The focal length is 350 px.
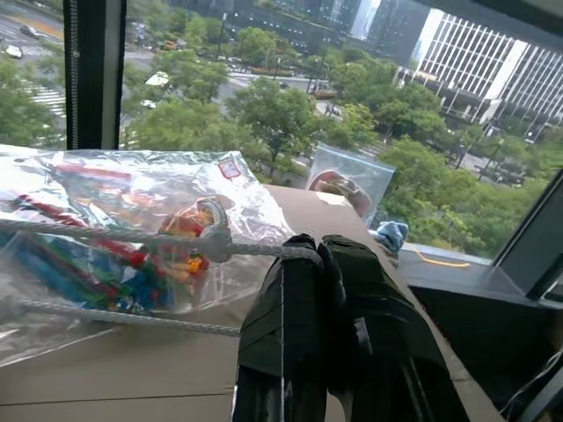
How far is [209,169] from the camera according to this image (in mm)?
467

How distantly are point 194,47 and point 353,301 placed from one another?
2.918 feet

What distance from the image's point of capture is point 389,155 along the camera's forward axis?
0.981 meters

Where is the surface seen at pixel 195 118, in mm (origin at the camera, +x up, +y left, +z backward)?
(239, 212, -896)

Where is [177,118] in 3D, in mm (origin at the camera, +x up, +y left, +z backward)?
(237, 259, -890)

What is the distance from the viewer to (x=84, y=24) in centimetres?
63.2

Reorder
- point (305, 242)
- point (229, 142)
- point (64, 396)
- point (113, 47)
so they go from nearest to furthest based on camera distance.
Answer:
1. point (305, 242)
2. point (64, 396)
3. point (113, 47)
4. point (229, 142)

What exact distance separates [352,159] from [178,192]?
63.7cm

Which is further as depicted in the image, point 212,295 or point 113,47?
point 113,47

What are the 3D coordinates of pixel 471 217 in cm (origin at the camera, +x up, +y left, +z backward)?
(-2.4, -62.0, -109.7)

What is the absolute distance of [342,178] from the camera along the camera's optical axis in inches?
37.00

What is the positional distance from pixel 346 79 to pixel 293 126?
0.588 ft

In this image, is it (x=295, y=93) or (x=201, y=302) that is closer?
(x=201, y=302)

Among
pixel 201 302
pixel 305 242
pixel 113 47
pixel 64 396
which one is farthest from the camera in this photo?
pixel 113 47

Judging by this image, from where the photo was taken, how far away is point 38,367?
0.831ft

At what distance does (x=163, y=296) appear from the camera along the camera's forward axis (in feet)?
1.033

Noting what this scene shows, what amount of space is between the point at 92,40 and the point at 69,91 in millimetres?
113

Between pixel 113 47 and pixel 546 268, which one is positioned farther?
pixel 546 268

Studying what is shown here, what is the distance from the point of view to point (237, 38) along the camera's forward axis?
0.829m

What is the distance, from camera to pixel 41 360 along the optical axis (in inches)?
10.16

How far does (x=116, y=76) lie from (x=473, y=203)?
1.067 metres

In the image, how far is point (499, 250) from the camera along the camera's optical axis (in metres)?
1.172

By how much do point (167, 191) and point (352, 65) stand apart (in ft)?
2.206
